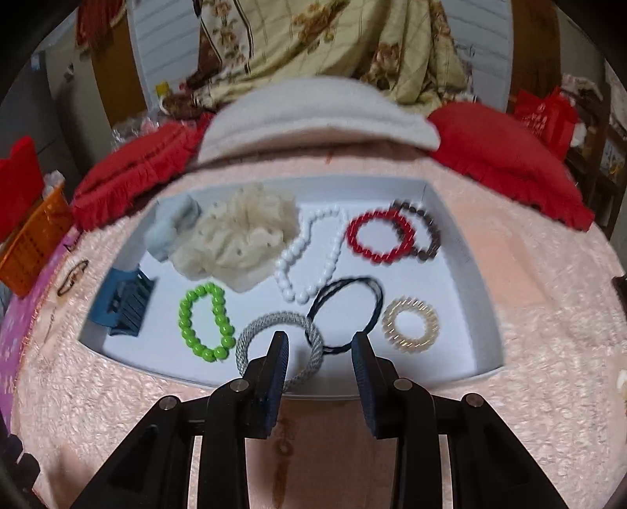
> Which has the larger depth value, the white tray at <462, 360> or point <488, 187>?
point <488, 187>
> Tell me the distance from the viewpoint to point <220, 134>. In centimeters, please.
31.6 centimeters
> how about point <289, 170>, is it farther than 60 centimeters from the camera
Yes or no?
no
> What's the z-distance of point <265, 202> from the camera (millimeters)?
218 millimeters
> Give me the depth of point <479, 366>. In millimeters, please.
132 millimeters
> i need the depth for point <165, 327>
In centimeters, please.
17.6 centimeters
